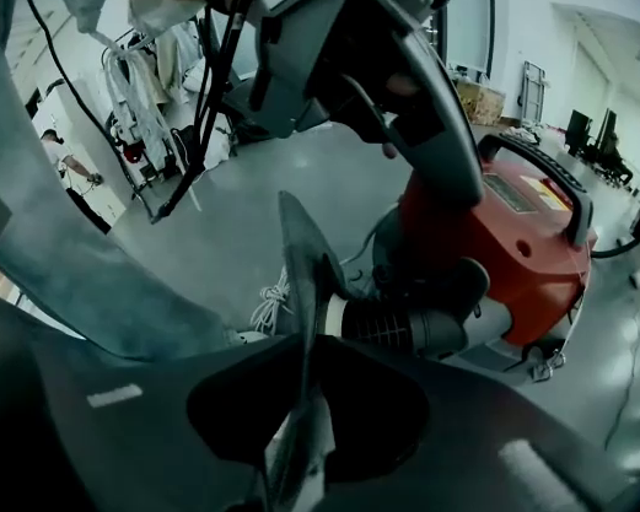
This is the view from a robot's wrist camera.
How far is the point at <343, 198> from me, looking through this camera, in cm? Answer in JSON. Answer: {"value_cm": 87.6}
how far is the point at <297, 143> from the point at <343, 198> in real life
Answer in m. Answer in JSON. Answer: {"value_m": 0.994}
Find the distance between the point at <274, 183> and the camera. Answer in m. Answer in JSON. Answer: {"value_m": 1.046}
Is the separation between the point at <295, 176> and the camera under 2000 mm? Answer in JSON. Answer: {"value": true}
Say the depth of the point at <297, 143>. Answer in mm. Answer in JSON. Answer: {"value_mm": 1482}
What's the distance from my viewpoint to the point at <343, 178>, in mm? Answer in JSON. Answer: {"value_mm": 991}
